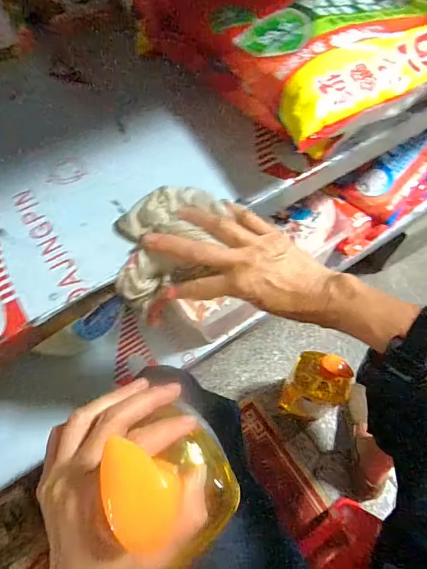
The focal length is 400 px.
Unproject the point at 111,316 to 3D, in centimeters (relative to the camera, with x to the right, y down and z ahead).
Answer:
(-16.5, 5.3, 66.7)

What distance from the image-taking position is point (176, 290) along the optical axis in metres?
0.373

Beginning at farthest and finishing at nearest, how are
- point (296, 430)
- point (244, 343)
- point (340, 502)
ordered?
point (244, 343) > point (296, 430) > point (340, 502)

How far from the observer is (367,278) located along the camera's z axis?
3.414 ft

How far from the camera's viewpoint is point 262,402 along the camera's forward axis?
0.886 m

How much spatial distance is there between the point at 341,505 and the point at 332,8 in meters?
0.816

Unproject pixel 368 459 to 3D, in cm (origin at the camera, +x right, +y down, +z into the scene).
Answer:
(31.1, 35.2, 77.2)

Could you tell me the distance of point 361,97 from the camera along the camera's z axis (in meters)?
0.365

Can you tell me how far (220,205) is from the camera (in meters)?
0.380

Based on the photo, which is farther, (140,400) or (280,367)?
(280,367)

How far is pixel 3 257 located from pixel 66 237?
0.199ft

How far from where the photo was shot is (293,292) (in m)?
0.347

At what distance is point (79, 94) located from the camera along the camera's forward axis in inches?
23.33

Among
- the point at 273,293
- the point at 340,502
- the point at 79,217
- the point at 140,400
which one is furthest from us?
the point at 340,502

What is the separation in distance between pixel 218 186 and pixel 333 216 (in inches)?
10.58

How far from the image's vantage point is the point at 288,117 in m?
0.365

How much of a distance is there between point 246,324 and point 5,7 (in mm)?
541

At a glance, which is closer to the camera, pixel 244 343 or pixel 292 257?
pixel 292 257

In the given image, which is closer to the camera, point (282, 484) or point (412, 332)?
point (412, 332)

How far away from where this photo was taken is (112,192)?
434 mm

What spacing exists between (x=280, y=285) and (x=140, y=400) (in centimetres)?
15.6

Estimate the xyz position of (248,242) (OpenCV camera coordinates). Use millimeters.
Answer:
(32, -38, 358)

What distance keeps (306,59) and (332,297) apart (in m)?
0.222
